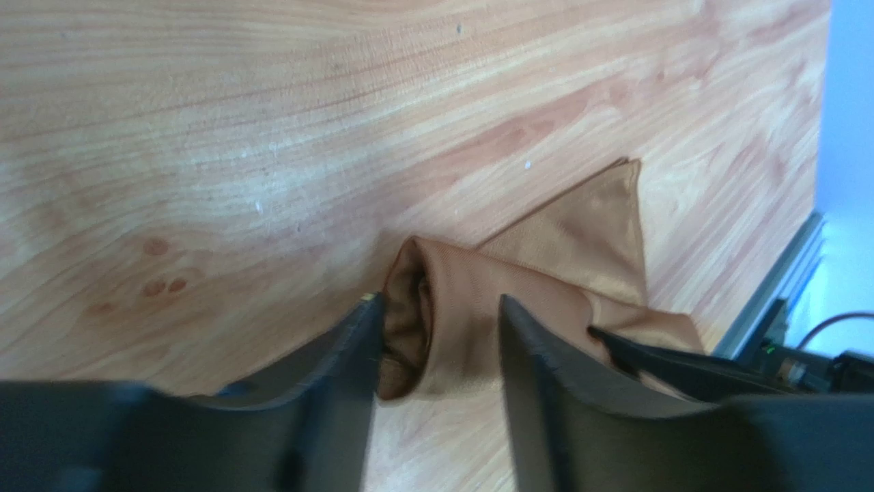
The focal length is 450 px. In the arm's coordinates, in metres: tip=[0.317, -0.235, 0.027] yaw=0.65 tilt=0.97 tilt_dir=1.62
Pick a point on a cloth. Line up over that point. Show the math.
Cloth: at (562, 260)
Going straight down, the gripper lands at: (426, 302)
Offset right in the picture ≈ 0.098 m
Offset up in the picture ≈ 0.005 m
Picture right, in the arm's axes = (cos(yaw), sin(yaw)) = (cos(0.65), sin(0.65)) = (0.796, 0.605)
Picture up, in the arm's axes = (-sin(yaw), cos(yaw)) = (-0.605, 0.796)
Move = offset right × picture right + offset up × picture up = 0.098 × (0.796, 0.605) + 0.005 × (-0.605, 0.796) = (0.075, 0.063) m
New position = tip + move = (0.317, -0.235) + (0.075, 0.063) = (0.392, -0.172) m
Length of the move = √(0.075² + 0.063²) = 0.098 m
Lined up before moving (within 0.02 m)? 0.098 ≥ 0.02, so no
